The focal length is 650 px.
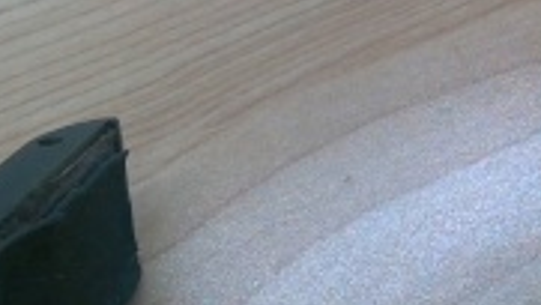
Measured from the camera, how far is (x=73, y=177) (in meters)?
0.08

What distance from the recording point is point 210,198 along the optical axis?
0.11 meters

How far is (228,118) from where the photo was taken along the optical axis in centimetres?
11.6

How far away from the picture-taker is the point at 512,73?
11.4cm

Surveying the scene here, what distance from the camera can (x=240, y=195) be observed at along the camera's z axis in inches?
4.31

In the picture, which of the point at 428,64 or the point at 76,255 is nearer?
the point at 76,255

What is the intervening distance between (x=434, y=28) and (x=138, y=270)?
68 millimetres

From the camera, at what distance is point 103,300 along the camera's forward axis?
0.09 meters

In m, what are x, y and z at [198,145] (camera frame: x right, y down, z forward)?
(-0.012, -0.001, 0.114)

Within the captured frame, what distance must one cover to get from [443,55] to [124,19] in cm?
6.0

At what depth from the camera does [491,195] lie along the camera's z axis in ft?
0.34

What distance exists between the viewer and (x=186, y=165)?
11.3 centimetres

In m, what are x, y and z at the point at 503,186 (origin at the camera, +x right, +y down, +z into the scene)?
(0.039, 0.006, 0.105)

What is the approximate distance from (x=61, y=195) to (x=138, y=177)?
0.113ft

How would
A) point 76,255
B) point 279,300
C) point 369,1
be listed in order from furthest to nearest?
point 369,1
point 279,300
point 76,255

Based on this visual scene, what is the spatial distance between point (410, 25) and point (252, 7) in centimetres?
3.0

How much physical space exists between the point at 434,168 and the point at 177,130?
4.5cm

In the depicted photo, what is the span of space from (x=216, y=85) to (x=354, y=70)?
0.081 feet

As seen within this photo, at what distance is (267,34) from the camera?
122 millimetres

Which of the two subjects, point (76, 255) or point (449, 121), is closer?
point (76, 255)

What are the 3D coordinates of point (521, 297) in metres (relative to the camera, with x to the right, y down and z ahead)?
(0.040, 0.023, 0.098)

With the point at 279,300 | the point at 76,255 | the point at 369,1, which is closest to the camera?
the point at 76,255
